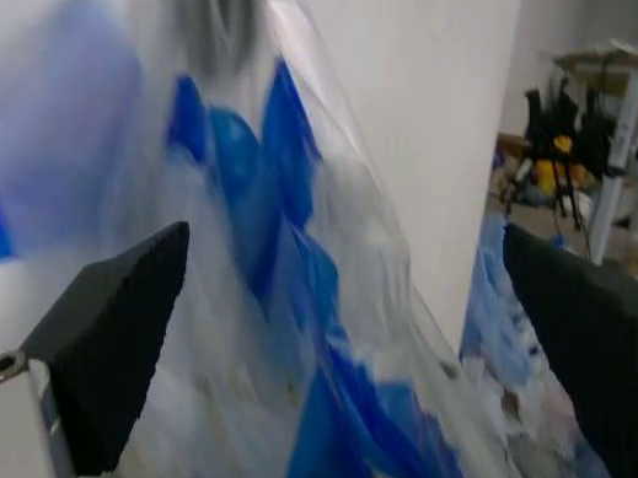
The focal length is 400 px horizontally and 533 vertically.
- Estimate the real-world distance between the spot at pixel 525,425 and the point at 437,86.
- 58.6 centimeters
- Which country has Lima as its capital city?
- Peru
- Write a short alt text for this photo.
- Clear and blue plastic seen close up between dark gripper fingers.
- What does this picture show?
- A blurry close-up shows clear and blue plastic hanging between two dark gripper fingers, with a white surface and a cluttered area behind.
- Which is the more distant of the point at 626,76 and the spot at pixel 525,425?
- the point at 626,76
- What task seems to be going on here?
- The gripper seems to be handling or sorting plastic bags or film.
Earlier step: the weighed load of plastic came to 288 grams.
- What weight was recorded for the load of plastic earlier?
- The load weighed 288 grams.
